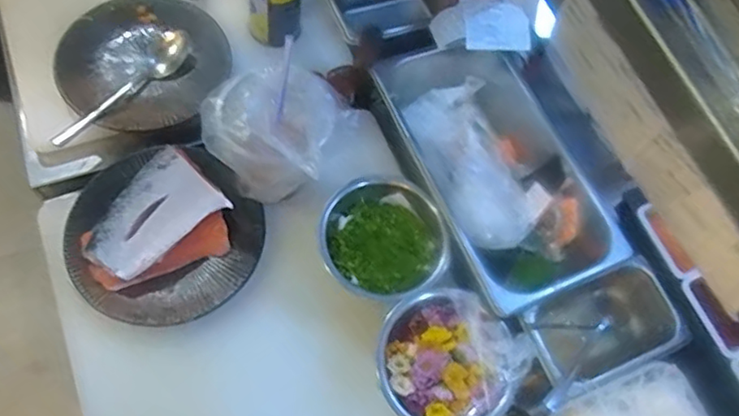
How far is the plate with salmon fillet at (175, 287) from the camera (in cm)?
63.0
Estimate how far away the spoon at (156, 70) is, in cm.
71.1
